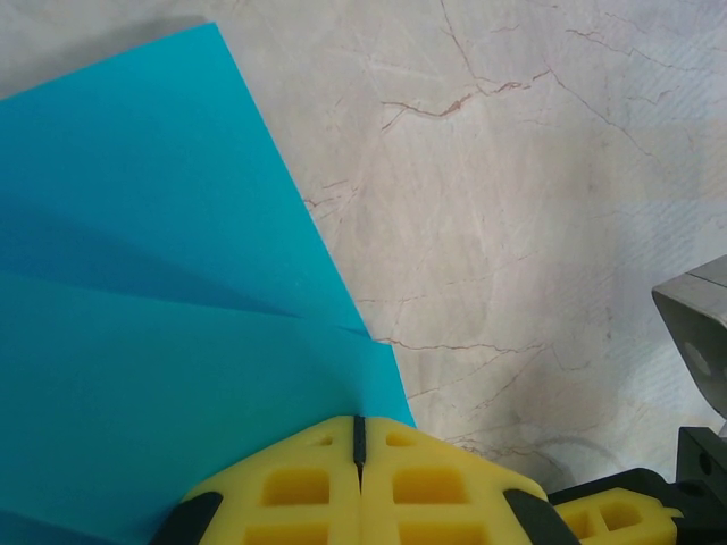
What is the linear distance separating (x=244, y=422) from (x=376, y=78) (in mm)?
69

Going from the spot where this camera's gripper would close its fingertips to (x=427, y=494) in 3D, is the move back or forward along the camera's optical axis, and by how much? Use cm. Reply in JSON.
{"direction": "back", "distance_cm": 2.0}

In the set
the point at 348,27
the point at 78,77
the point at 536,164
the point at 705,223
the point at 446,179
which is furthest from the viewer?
the point at 705,223

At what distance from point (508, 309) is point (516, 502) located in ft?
0.252

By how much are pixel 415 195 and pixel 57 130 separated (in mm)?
67

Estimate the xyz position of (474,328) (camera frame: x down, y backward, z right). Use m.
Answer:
(0.015, -0.121, 0.032)

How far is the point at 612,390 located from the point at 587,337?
42 millimetres

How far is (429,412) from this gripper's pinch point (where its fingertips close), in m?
0.027

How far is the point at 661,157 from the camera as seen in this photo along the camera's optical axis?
0.197m

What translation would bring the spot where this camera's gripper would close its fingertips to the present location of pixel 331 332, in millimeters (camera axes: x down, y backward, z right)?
(-24, 6, -6)

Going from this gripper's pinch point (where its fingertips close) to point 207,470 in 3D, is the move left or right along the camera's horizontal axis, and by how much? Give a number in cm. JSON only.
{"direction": "left", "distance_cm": 2.5}

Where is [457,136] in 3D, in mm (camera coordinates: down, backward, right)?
(-33, -107, 24)

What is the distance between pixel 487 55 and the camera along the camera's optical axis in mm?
110

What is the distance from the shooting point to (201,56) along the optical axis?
66 mm

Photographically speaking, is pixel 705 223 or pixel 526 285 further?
pixel 705 223

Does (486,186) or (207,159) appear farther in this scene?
(486,186)

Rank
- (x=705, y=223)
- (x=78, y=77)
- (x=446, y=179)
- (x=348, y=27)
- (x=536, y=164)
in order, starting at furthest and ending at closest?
(x=705, y=223) → (x=536, y=164) → (x=446, y=179) → (x=348, y=27) → (x=78, y=77)

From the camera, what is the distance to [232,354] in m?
0.073

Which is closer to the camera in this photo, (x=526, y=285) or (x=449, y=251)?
(x=449, y=251)

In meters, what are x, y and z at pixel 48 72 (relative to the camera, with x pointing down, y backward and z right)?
(-0.025, -0.055, -0.039)

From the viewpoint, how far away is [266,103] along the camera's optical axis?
75 millimetres

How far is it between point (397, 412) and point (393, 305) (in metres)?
0.025

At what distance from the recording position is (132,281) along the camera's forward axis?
0.062m

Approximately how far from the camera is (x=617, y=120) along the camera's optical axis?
0.163m

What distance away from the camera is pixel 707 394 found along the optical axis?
0.124 m

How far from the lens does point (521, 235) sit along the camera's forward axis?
0.130 meters

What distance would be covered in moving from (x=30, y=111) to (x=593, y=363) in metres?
0.189
